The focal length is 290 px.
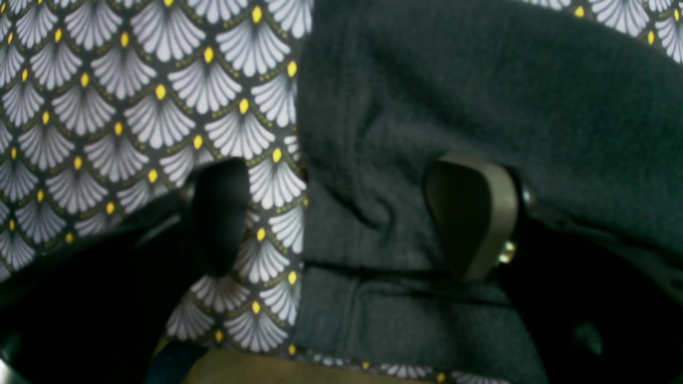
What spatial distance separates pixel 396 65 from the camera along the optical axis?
0.124 metres

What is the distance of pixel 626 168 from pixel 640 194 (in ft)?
0.034

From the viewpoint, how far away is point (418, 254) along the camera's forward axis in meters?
0.111

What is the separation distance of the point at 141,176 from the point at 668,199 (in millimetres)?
223

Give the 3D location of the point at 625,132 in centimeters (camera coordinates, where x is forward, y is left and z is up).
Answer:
(10.4, -10.1, 2.3)

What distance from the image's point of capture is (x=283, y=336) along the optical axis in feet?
0.495

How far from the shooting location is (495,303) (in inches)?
5.13

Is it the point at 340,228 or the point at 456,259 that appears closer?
the point at 456,259

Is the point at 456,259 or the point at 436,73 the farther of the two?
the point at 436,73

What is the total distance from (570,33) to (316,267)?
0.147 metres

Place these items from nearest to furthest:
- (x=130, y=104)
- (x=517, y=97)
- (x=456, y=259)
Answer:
(x=456, y=259), (x=517, y=97), (x=130, y=104)

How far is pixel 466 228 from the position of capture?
0.263 feet

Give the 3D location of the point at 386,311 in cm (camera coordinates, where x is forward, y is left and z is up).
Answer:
(13.9, -1.9, -5.6)

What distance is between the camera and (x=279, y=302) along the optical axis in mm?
148

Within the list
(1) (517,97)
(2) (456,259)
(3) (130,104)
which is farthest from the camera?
(3) (130,104)

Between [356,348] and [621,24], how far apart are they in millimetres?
185

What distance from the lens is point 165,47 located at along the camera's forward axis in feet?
0.433

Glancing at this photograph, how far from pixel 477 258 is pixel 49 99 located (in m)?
0.201

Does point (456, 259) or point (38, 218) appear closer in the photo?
point (456, 259)

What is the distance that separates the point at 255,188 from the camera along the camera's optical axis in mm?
139

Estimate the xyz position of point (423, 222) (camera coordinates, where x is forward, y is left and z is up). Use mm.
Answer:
(111, -29, -11)

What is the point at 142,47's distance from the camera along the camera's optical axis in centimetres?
13.3

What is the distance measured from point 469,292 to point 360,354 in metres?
0.060
